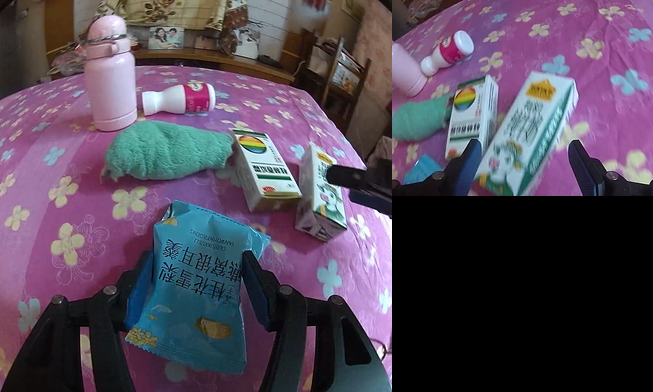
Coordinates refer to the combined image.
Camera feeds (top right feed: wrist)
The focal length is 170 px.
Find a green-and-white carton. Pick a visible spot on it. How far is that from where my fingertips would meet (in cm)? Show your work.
Where the fingertips would meet: at (524, 143), depth: about 12.9 cm
Green-and-white carton: at (531, 137), depth: about 13.2 cm
Ahead = object depth - fingertip depth = 13.2 - 12.9 = 0.3 cm
Right of the fingertips: about 0.6 cm
Down from the fingertips: about -0.5 cm
Distance = sqrt(ahead^2 + right^2 + down^2) = sqrt(0.3^2 + 0.6^2 + (-0.5)^2) = 0.8 cm
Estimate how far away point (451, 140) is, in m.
0.17
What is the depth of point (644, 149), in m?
0.12
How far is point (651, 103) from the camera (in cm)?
14.1
